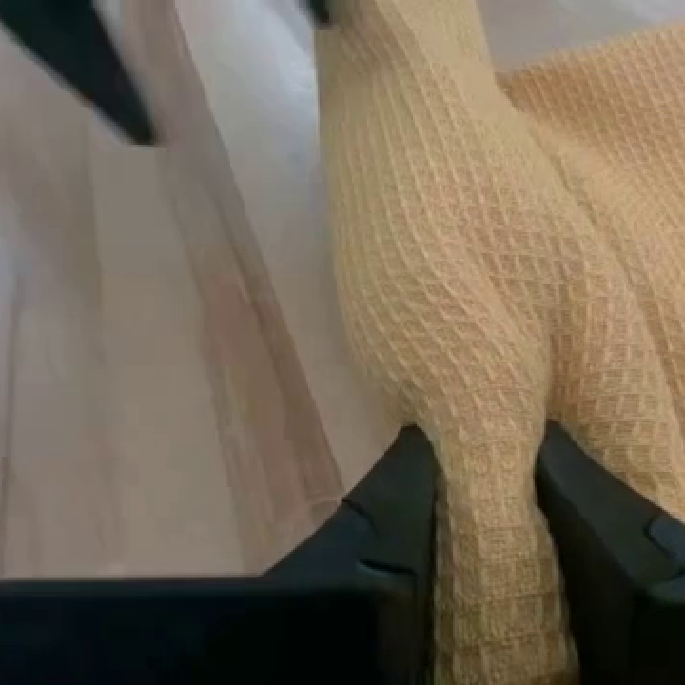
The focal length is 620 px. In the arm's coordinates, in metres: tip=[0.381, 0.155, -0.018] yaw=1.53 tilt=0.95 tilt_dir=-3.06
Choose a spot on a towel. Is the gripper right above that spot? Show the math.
Towel: at (486, 408)
Where the gripper would land: (490, 452)
Offset right in the image ~ 0.001 m
Offset up in the image ~ -0.004 m
Image right, in the arm's axes = (cos(yaw), sin(yaw)) = (cos(1.53), sin(1.53)) = (0.041, 0.999)
Image up, in the arm's axes = (-sin(yaw), cos(yaw)) = (-0.999, 0.041)
Move = offset right * image right + offset up * image up = 0.001 * (0.041, 0.999) + (-0.004) * (-0.999, 0.041) = (0.004, 0.001) m
Goal = tip + move = (0.381, 0.155) + (0.004, 0.001) = (0.385, 0.156) m
Distance to move = sqrt(0.004**2 + 0.001**2) = 0.004 m
Lined up (within 0.02 m)? 0.004 < 0.02, so yes
